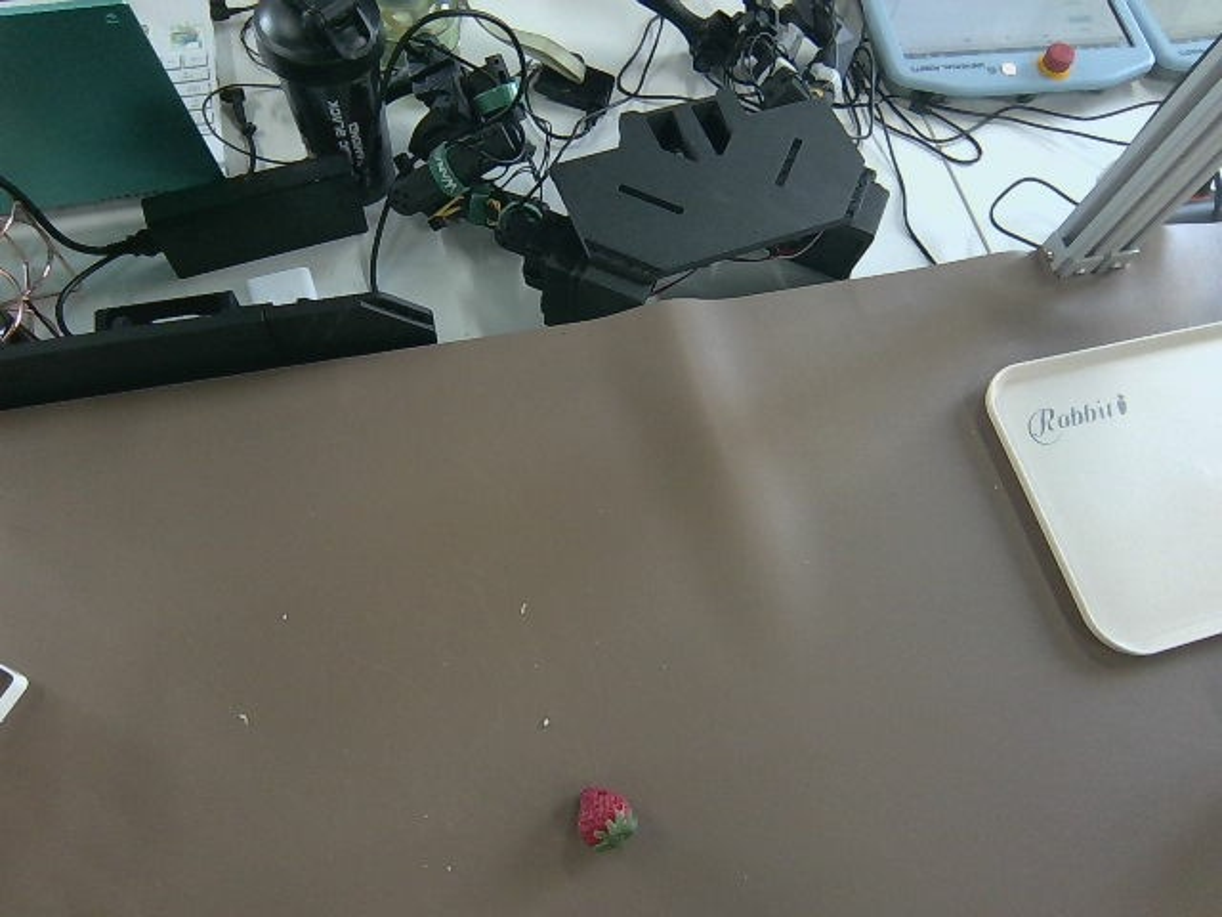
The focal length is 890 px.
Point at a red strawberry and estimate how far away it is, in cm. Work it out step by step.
Pixel: (604, 812)
Edges: (579, 819), (634, 819)
Apparent size = 634 − 579 = 55 px
True size ≈ 3.1 cm
Depth = focal length × true size ÷ apparent size = 890 × 3.1 ÷ 55 = 50.2 cm
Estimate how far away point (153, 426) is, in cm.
59.3
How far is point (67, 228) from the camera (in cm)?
75.4
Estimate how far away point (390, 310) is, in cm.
60.3
